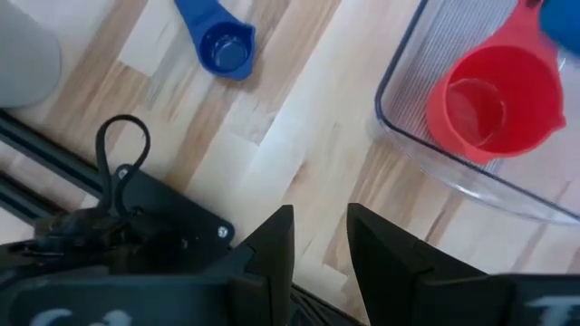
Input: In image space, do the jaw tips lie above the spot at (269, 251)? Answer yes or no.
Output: Yes.
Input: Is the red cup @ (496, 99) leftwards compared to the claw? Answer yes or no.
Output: No
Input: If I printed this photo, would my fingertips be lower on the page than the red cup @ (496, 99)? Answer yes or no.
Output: Yes.
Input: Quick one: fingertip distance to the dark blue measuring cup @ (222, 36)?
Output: Something like 23.5 cm.
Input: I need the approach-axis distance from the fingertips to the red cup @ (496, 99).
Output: Roughly 16.3 cm.
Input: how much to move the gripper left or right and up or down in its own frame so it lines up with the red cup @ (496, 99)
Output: Shift 16.7 cm right and 2.4 cm up.
